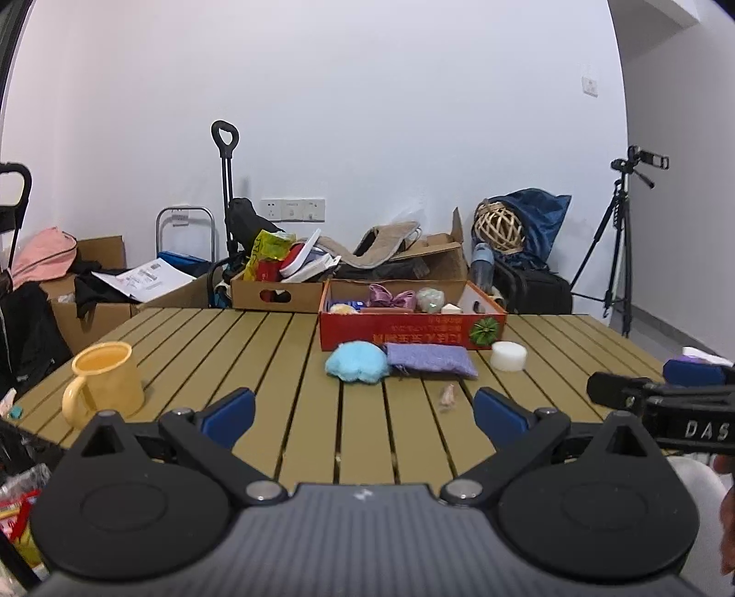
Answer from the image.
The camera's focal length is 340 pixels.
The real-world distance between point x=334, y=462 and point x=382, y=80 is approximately 1.281 meters.
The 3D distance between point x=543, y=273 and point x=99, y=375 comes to 1.155 meters.
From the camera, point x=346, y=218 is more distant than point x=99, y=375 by 0.952 meters.
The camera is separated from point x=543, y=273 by 1.014 meters.
